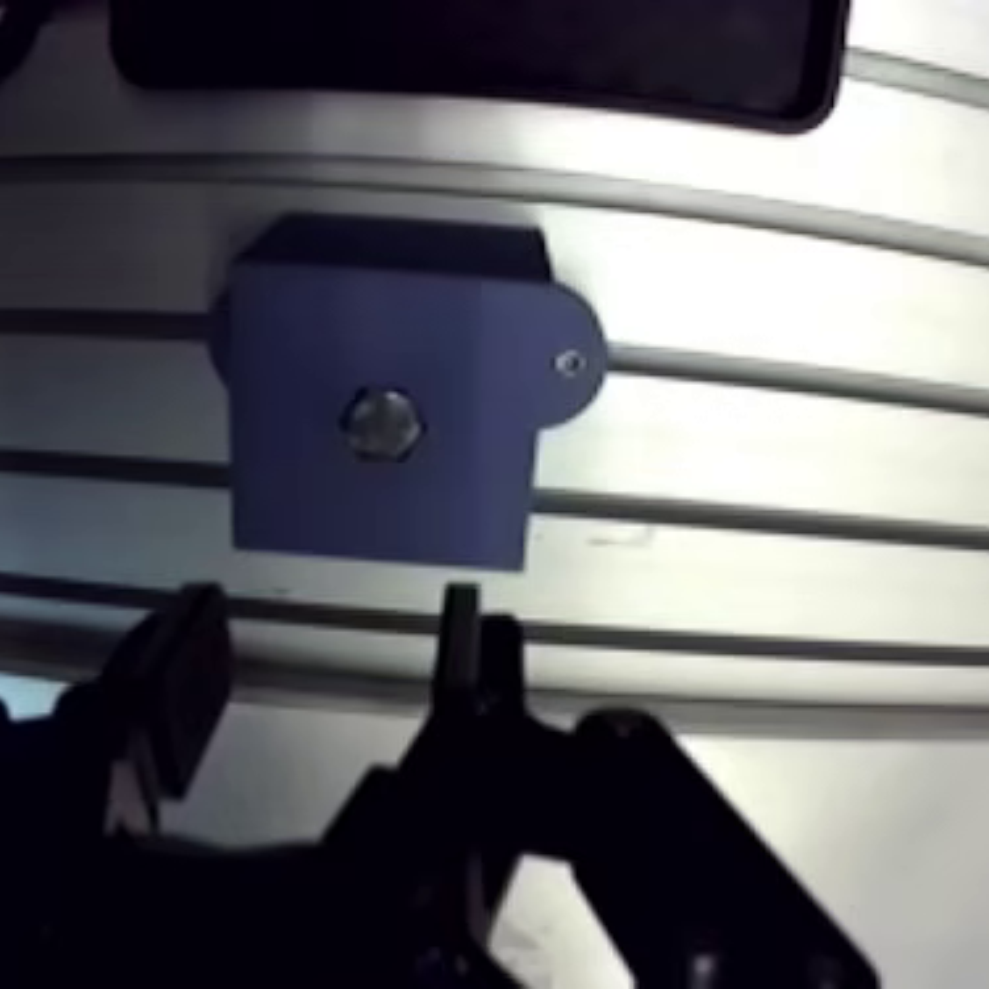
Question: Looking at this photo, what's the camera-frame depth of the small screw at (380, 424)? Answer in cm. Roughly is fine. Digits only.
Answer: 23

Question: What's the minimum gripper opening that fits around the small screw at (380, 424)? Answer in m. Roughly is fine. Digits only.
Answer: 0.02

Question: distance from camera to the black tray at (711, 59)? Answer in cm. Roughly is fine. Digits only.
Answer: 26

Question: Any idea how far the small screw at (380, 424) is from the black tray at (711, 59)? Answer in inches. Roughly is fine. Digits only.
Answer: 5

